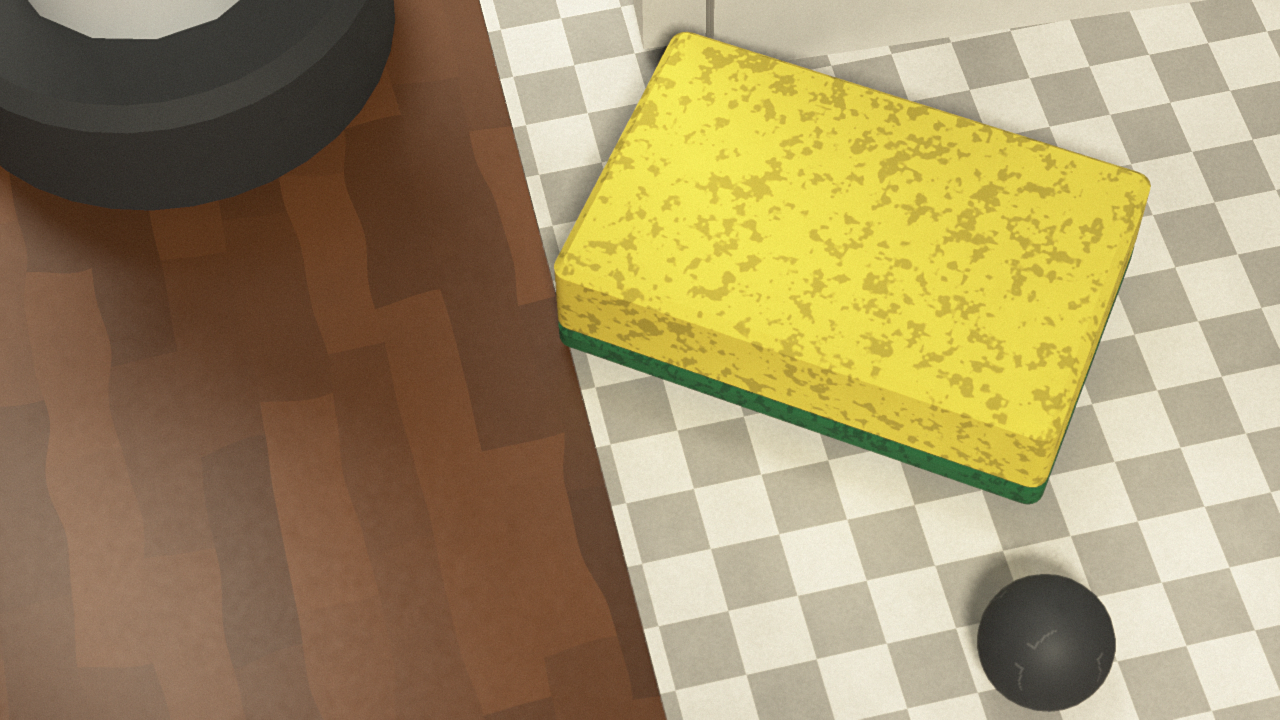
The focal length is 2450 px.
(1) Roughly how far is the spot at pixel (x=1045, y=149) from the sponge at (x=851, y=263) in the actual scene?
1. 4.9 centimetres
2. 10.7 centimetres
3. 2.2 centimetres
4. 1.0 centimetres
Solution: 1. 4.9 centimetres
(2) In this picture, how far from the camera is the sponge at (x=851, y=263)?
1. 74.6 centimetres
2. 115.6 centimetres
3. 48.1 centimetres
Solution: 3. 48.1 centimetres
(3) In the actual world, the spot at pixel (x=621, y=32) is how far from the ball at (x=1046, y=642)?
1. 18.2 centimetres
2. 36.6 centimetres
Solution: 1. 18.2 centimetres
